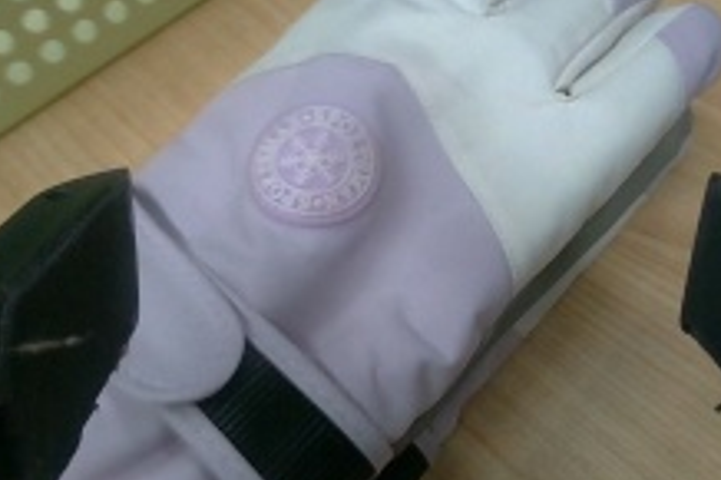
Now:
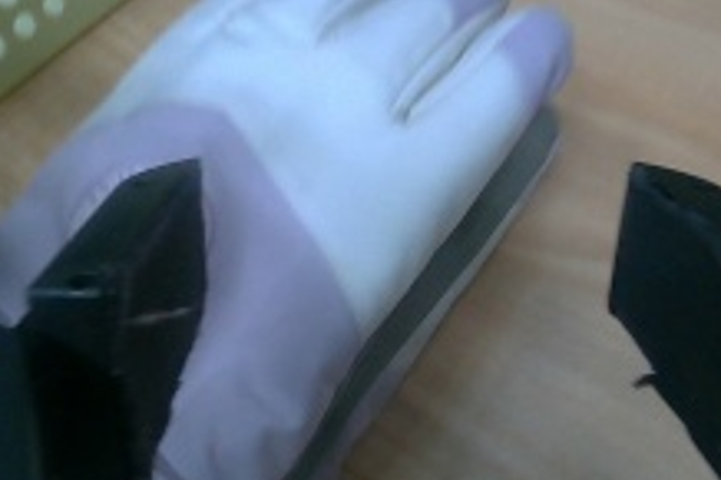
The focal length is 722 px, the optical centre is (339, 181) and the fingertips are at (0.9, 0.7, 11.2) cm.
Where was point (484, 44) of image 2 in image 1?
[643, 33]
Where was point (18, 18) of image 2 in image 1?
out of view
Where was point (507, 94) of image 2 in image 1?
[666, 82]
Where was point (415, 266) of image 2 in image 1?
[568, 230]
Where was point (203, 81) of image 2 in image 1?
[375, 37]
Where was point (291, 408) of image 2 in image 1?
[447, 344]
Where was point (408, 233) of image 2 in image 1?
[566, 198]
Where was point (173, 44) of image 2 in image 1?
[341, 1]
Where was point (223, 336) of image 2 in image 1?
[386, 270]
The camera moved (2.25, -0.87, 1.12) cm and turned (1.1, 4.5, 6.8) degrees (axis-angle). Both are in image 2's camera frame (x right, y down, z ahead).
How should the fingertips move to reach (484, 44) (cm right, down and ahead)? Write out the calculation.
In image 1: (643, 33)
Lens distortion: small
Corrected for the turn = (643, 33) rotated by (-1.1, -4.5, -6.8) degrees = (559, 21)
Shift in x = 559 - 484 = 75 px
Pixels from centre = 559 - 339 = 220 px
Depth = (focal length × move right - pixels from centre × move ahead) / shift = (722 × 2.25 - 220 × 1.12) / 75 = (1624.5 - 246.4) / 75 = 1378.1 / 75 = 18.4 cm
Right of the camera = (x - centre x) × depth / focal length = (484 - 339) × 18.4 / 722 = 3.7 cm
Down from the camera = (y - centre y) × depth / focal length = (44 - 181) × 18.4 / 722 = -3.5 cm
From the fingertips = (right, down, depth) - fingertips = (3.7, -3.5, 18.4) - (0.9, 0.7, 11.2) = (2.8, -4.2, 7.2) cm
Between the fingers? no
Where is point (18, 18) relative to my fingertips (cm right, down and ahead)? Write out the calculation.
In image 1: out of view, so can't triangulate
Depth ≈ 27.7 cm
Right of the camera = (x - centre x) × depth / focal length = (18 - 339) × 27.7 / 722 = -12.3 cm
Down from the camera = (y - centre y) × depth / focal length = (18 - 181) × 27.7 / 722 = -6.3 cm
From the fingertips = (right, down, depth) - fingertips = (-12.3, -6.3, 27.7) - (0.9, 0.7, 11.2) = (-13.2, -7.0, 16.5) cm
Between the fingers? no
